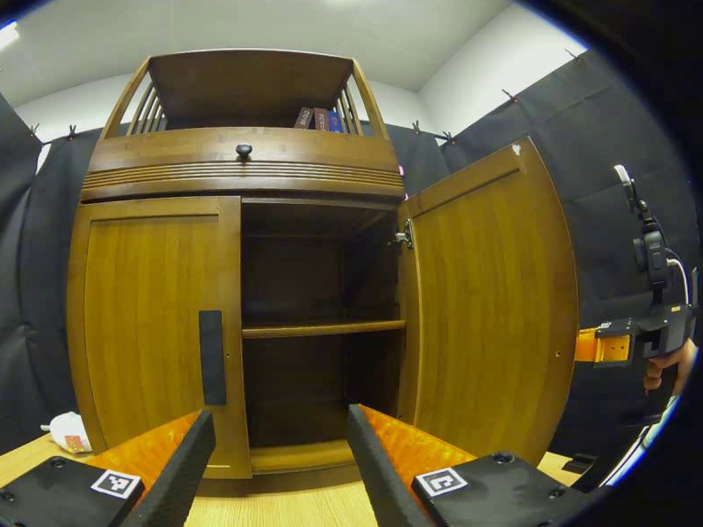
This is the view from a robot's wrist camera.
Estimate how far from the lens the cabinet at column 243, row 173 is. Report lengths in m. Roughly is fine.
about 0.43 metres
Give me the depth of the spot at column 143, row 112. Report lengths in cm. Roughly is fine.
about 56 centimetres
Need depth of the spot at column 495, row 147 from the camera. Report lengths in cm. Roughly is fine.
about 113 centimetres
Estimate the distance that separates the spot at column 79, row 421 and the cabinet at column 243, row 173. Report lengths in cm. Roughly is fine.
about 74 centimetres
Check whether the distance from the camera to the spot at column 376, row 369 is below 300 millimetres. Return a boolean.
false
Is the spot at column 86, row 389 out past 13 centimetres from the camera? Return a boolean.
true
